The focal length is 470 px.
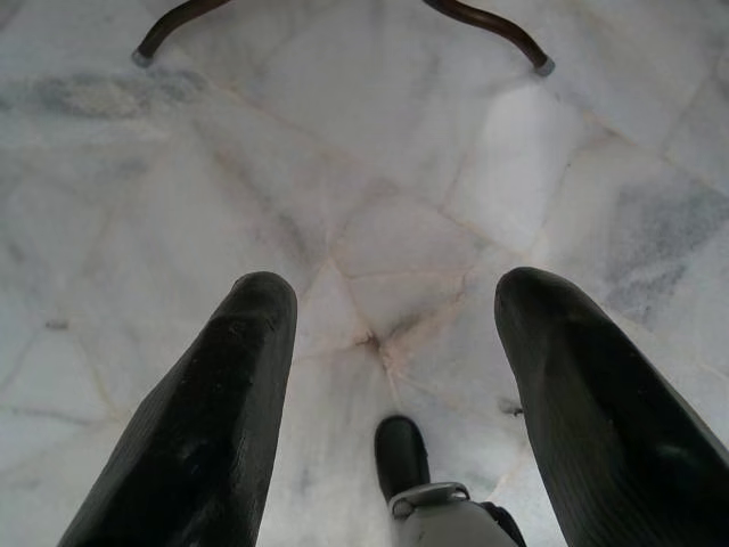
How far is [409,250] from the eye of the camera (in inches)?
26.94

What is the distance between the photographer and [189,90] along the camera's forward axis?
722 millimetres

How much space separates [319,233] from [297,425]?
27.7 centimetres

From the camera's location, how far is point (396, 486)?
581 millimetres

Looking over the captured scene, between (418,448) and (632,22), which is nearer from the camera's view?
(418,448)

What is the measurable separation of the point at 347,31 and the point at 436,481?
697mm

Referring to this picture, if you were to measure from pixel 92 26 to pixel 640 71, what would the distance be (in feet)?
2.972

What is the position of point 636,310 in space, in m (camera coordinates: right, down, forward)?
(0.393, 0.054, 0.682)

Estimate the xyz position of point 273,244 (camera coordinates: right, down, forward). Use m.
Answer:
(-0.143, -0.044, 0.684)

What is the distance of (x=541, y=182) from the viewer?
70.4cm

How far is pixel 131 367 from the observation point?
664 mm

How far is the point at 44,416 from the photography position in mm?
659

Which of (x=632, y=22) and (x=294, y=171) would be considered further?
(x=632, y=22)

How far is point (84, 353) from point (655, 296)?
2.772 ft

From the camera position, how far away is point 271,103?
0.717 meters

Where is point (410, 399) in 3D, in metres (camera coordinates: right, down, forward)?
(0.056, 0.177, 0.653)

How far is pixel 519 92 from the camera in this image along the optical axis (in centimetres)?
72.4

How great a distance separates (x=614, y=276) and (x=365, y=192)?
15.47 inches

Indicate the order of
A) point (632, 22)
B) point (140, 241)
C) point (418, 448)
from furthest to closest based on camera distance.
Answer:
point (632, 22) → point (140, 241) → point (418, 448)

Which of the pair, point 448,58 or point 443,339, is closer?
point 443,339

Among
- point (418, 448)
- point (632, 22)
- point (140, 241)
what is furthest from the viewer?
point (632, 22)

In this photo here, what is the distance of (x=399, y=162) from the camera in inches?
27.69

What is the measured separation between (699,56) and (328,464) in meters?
0.894
